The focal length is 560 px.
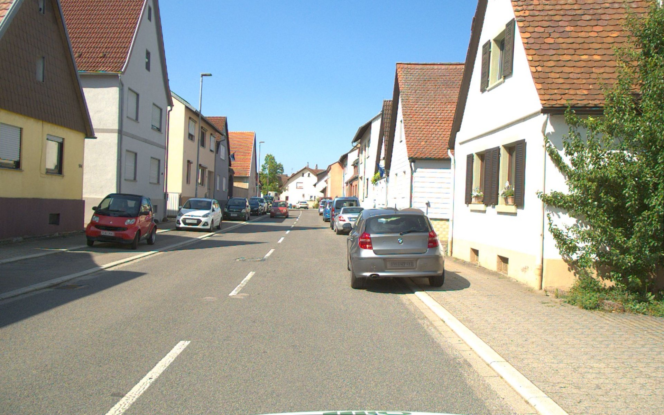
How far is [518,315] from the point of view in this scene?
304 inches

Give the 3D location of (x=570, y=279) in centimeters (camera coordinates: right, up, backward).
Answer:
(411, -127, -985)

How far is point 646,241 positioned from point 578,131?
2.15 meters

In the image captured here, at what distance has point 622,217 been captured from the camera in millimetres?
9162

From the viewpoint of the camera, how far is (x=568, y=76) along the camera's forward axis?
1024 centimetres

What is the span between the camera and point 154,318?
7281 mm

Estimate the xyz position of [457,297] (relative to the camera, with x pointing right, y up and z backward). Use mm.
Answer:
(1955, -1455, -9096)

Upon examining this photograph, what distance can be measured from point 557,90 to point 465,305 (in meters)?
4.26

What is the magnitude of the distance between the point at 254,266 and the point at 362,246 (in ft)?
14.9

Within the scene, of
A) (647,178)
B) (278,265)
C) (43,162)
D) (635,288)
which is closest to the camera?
(647,178)

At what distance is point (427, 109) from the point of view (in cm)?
2507

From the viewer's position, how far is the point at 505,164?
12691 mm

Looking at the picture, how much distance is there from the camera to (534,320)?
7382 millimetres

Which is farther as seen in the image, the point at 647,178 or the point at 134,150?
the point at 134,150

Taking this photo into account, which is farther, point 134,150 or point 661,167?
point 134,150

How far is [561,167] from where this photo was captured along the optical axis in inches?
392

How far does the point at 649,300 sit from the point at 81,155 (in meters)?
19.1

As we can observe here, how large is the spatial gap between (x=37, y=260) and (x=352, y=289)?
7.83 metres

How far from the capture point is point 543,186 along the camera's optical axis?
397 inches

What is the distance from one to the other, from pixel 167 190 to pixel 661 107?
33.0 meters

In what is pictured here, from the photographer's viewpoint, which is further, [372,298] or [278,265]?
[278,265]

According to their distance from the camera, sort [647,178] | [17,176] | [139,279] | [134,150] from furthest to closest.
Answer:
[134,150], [17,176], [139,279], [647,178]

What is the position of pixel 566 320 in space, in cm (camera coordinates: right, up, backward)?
(307, -148, -748)
